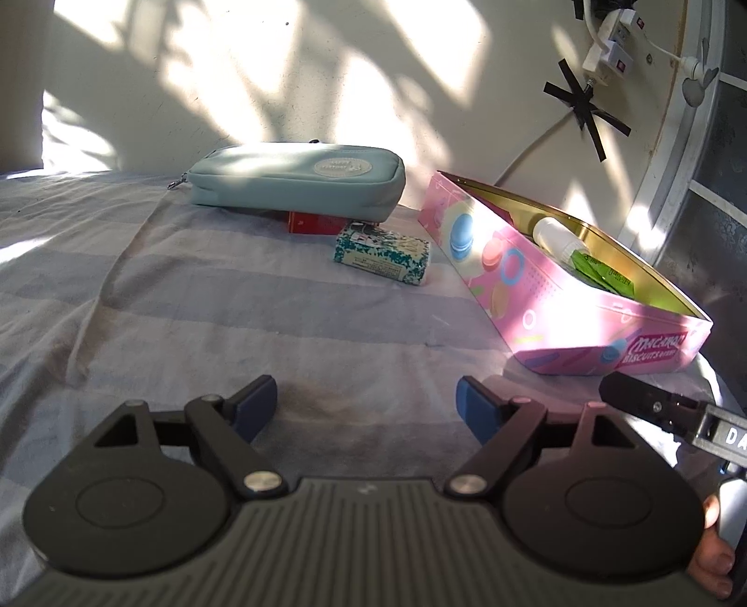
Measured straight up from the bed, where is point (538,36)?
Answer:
Relative to the bed, the height of point (538,36) is 12.5 in.
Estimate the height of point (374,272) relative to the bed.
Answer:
Relative to the bed, the height of point (374,272) is 0.0 in.
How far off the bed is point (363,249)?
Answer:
Measured up from the bed, point (363,249) is at 0.7 in.
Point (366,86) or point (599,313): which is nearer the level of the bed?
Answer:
The one that's lower is point (599,313).
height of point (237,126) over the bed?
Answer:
Point (237,126) is 2.6 in above the bed.
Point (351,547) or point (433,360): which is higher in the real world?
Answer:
Of point (351,547) and point (433,360), point (351,547) is higher.
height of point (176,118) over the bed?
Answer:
Point (176,118) is 2.8 in above the bed.
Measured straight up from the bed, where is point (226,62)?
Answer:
Point (226,62) is 5.9 in above the bed.
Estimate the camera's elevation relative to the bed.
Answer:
The camera is 5.2 in above the bed.
